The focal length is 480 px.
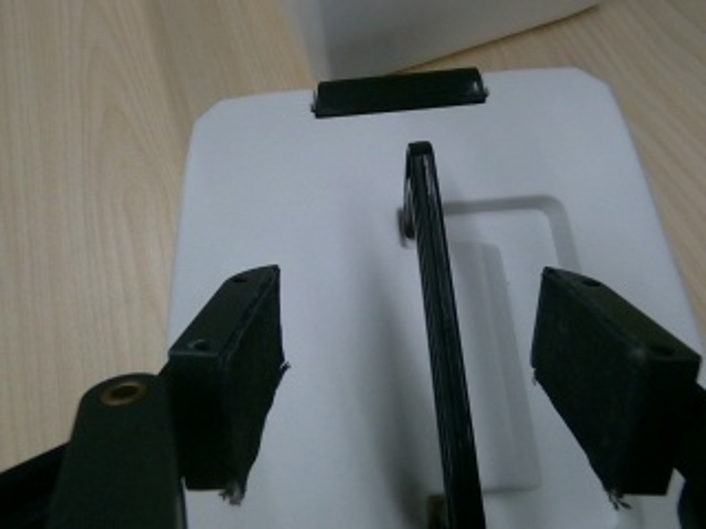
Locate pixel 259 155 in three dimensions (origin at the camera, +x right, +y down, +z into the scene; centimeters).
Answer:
(-3.6, -4.3, 18.8)

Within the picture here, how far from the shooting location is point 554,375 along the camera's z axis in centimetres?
9.3

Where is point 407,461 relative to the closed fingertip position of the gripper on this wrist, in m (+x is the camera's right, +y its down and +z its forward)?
(0.005, 0.053, 0.031)

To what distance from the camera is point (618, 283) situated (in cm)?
15.9

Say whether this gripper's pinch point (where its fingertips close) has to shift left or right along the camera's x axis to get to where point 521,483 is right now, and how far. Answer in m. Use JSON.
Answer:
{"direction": "right", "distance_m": 0.039}

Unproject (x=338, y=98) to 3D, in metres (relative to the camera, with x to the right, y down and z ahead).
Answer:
(-0.006, -0.066, 0.191)

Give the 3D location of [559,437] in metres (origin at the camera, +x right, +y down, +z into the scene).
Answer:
(0.063, 0.053, 0.145)

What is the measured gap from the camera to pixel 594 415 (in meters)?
0.080

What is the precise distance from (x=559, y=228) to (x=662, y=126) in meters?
0.093

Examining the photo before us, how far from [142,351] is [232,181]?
76 mm

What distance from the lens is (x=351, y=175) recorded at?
0.594 ft

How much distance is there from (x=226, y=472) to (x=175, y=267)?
11.3 centimetres

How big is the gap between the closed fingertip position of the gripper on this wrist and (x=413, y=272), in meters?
0.055

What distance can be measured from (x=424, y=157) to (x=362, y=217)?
48mm

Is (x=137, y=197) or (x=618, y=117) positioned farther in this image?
(x=137, y=197)

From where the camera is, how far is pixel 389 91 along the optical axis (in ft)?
0.626

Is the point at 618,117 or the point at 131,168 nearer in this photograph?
the point at 618,117

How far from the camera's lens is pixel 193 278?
17.1 centimetres

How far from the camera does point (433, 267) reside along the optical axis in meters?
0.121

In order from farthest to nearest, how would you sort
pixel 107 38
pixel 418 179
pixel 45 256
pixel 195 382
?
pixel 107 38 > pixel 45 256 > pixel 418 179 > pixel 195 382

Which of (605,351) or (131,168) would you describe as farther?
(131,168)

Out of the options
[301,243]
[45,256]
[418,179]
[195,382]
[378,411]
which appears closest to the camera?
[195,382]

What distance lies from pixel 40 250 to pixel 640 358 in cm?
23.0

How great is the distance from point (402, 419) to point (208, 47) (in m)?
0.211

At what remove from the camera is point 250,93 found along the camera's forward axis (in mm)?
235

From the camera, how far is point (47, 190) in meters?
0.224

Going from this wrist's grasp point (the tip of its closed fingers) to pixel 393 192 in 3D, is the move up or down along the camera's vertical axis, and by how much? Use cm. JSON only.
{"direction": "up", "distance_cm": 3.3}
